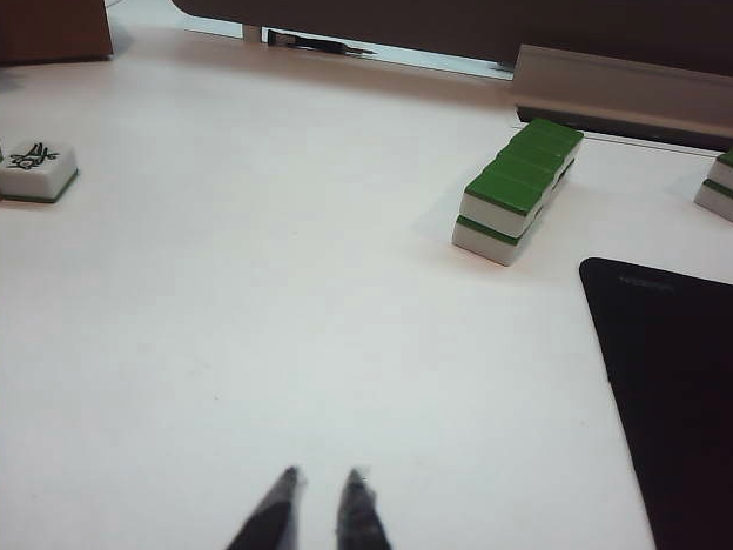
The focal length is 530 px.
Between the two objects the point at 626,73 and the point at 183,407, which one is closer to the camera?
the point at 183,407

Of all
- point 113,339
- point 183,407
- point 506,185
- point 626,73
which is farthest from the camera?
point 626,73

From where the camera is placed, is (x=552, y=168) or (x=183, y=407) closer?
(x=183, y=407)

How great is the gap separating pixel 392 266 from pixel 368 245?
0.026m

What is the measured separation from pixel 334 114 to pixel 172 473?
393mm

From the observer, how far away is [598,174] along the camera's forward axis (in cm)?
49.4

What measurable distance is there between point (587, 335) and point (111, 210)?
31.1 centimetres

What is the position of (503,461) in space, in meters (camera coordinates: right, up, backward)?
(0.062, -0.084, -0.239)

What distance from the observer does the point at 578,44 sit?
24.97 inches

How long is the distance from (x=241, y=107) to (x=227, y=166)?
0.120m

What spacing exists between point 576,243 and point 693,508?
0.208 meters

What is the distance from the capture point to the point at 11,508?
0.198 meters

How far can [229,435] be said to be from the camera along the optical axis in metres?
0.233

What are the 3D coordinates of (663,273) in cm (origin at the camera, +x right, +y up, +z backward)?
(20.5, 0.1, -36.8)

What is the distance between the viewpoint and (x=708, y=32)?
2.008ft

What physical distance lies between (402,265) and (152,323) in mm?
154

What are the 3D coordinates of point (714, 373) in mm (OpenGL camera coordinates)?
(194, -55, -296)

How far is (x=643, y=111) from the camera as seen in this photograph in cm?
64.3

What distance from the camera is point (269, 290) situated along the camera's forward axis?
1.020 feet

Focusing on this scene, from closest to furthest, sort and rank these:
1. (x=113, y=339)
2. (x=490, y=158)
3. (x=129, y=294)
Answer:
(x=113, y=339)
(x=129, y=294)
(x=490, y=158)

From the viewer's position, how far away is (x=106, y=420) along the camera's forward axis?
232mm

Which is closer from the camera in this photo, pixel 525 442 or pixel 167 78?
pixel 525 442

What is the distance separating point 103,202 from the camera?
14.18 inches
